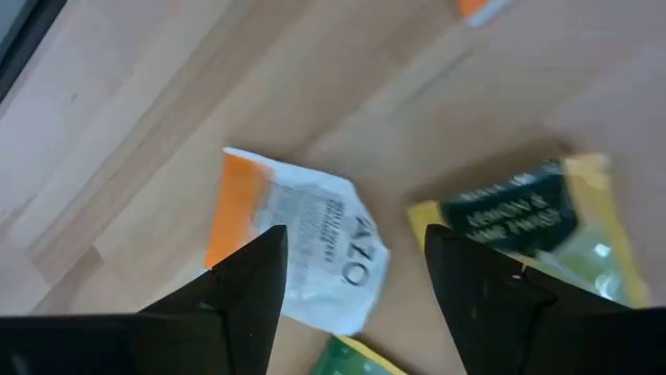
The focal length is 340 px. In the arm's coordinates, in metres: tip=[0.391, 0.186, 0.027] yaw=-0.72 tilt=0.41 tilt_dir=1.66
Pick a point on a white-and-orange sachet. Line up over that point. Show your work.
White-and-orange sachet: at (302, 247)
Where the gripper would land: (377, 226)
Gap right in the image ≈ -0.030 m
Gap up in the image ≈ -0.011 m
Image right, in the arm's axes = (cos(yaw), sin(yaw)) = (cos(-0.72), sin(-0.72)) = (0.752, -0.659)
Image up, in the arm's axes = (-sin(yaw), cos(yaw)) = (0.659, 0.752)
Move = gap right × image right + gap up × image up = -0.030 × (0.752, -0.659) + (-0.011) × (0.659, 0.752) = (-0.030, 0.011) m
Goal = tip + move = (0.391, 0.186) + (-0.030, 0.011) = (0.361, 0.197) m
Distance to move = √((-0.030)² + 0.011²) = 0.032 m
Lined up before the move (within 0.02 m)? 0.032 ≥ 0.02, so no
